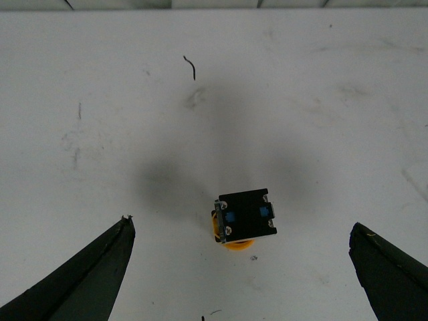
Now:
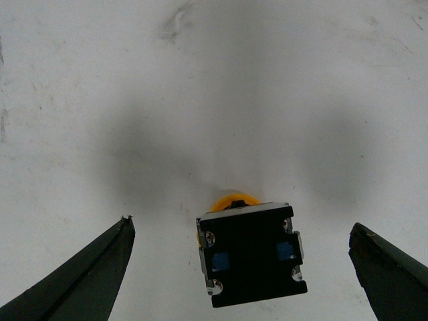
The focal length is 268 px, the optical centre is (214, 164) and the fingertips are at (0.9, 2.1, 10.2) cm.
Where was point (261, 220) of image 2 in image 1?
[251, 195]
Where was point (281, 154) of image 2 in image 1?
[263, 179]
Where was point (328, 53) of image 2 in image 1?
[291, 119]
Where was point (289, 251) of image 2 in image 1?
[267, 212]
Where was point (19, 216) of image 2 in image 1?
[81, 220]
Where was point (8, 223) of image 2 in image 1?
[72, 224]
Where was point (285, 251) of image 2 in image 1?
[264, 212]
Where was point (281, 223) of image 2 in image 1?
[262, 197]
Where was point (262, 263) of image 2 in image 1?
[252, 217]
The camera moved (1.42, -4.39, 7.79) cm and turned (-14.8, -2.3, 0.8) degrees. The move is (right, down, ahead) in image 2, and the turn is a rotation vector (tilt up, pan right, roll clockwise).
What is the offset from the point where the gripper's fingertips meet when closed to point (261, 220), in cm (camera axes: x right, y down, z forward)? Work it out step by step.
Same point in image 1: (251, 195)
Lens distortion: small
Without the rotation = (251, 195) rotated by (14.8, 2.3, -0.8) degrees = (262, 125)
Disparity in y = 125 - 220 = -95 px
Pixels from centre = 125 - 164 = -39 px
Depth = (focal length * move down - pixels from centre * move ahead) / disparity = (268 * (-4.39) - (-39) * 7.79) / (-95) = (-1176.52 - (-303.81)) / (-95) = -872.71 / (-95) = 9.2 cm
Right of the camera = (x - centre x) * depth / focal length = (261 - 214) * 9.2 / 268 = 1.6 cm
Down from the camera = (y - centre y) * depth / focal length = (220 - 164) * 9.2 / 268 = 1.9 cm
From the fingertips = (right, down, depth) - fingertips = (1.6, 1.9, 9.2) - (0.9, 2.1, 10.2) = (0.7, -0.2, -1.0) cm
Would closing now pinch that exact spot? yes
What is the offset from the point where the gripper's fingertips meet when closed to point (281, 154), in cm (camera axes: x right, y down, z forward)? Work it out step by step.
Same point in image 1: (263, 179)
Lens distortion: small
Without the rotation = (263, 179) rotated by (14.8, 2.3, -0.8) degrees = (275, 108)
Disparity in y = 108 - 154 = -46 px
Pixels from centre = 108 - 164 = -56 px
Depth = (focal length * move down - pixels from centre * move ahead) / disparity = (268 * (-4.39) - (-56) * 7.79) / (-46) = (-1176.52 - (-436.24)) / (-46) = -740.28 / (-46) = 16.1 cm
Right of the camera = (x - centre x) * depth / focal length = (281 - 214) * 16.1 / 268 = 4.0 cm
Down from the camera = (y - centre y) * depth / focal length = (154 - 164) * 16.1 / 268 = -0.6 cm
From the fingertips = (right, down, depth) - fingertips = (4.0, -0.6, 16.1) - (0.9, 2.1, 10.2) = (3.1, -2.7, 5.9) cm
Would closing now pinch that exact spot? no
